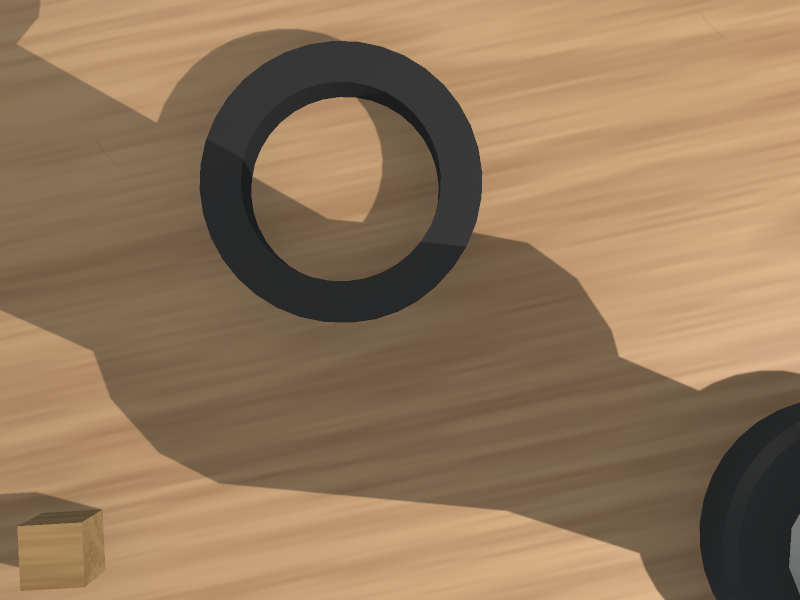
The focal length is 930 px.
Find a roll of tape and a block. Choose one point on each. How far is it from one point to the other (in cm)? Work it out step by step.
Roll of tape: pixel (291, 94), depth: about 35.3 cm
Block: pixel (61, 550), depth: about 34.9 cm
Offset across the image: about 19.3 cm
Depth offset = 35.3 - 34.9 = 0.4 cm
Straight-line distance = sqrt(offset across the image^2 + depth offset^2) = sqrt(19.3^2 + 0.4^2) = 19.3 cm
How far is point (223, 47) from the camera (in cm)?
37.8
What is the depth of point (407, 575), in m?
0.372
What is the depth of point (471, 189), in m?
0.352
